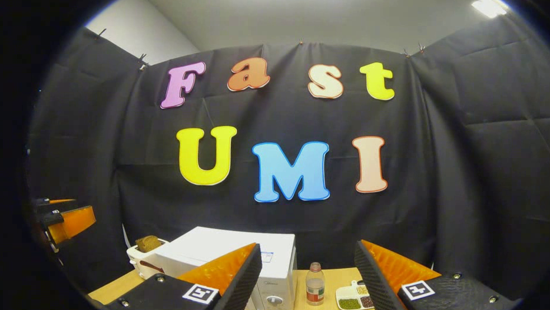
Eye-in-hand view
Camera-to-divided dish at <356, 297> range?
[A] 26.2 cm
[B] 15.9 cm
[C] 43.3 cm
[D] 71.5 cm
C

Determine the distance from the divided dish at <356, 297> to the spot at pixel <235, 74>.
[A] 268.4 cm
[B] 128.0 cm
B

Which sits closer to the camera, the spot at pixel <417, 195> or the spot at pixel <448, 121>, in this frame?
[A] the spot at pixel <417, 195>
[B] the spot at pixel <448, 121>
B

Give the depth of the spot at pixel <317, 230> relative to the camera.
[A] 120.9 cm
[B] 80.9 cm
B

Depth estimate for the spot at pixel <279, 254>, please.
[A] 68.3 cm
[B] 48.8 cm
B

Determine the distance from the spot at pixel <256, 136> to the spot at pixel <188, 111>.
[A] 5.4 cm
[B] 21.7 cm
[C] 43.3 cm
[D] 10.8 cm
C

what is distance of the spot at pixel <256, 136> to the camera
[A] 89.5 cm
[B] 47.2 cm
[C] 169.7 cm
A

